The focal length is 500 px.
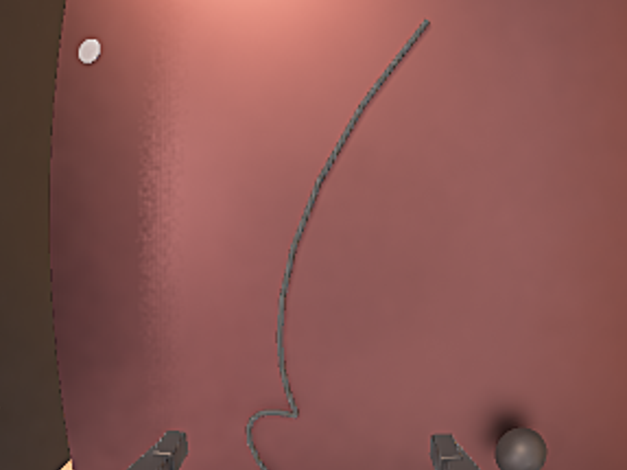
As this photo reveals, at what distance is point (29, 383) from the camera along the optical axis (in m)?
0.691

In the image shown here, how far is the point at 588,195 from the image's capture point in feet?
1.148

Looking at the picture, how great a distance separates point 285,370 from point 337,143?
0.176m

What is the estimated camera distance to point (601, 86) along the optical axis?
1.121 ft

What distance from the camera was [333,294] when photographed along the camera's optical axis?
0.372 metres

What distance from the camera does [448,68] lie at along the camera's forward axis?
1.152ft

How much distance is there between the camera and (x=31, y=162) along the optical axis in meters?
0.697

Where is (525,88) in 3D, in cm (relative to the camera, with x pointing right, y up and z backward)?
(15.9, 11.3, -34.8)

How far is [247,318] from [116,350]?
0.392 ft

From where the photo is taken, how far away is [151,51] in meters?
0.367

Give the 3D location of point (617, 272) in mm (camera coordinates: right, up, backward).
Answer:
(244, -27, -353)

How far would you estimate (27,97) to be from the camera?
66.6cm
